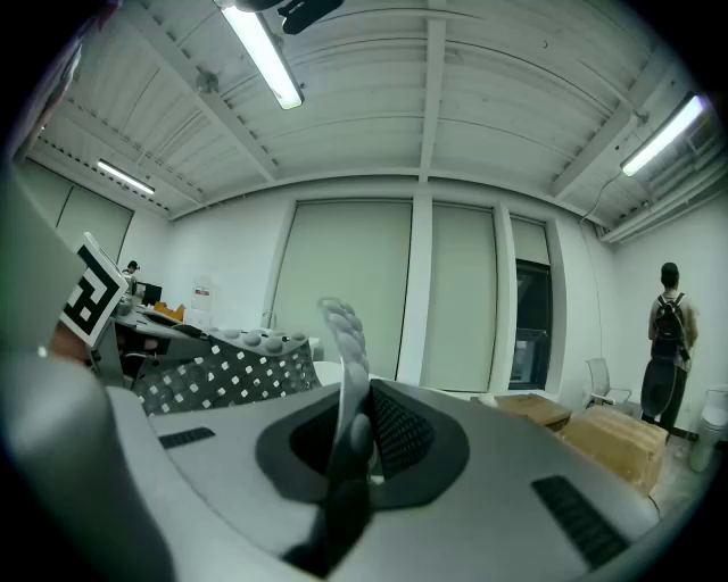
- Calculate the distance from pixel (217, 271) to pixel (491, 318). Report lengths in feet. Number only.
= 11.9
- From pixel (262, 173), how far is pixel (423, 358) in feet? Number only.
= 9.7
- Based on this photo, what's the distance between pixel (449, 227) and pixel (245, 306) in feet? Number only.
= 8.7
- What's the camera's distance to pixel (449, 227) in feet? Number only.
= 6.0
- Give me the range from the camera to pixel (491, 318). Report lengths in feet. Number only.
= 5.2
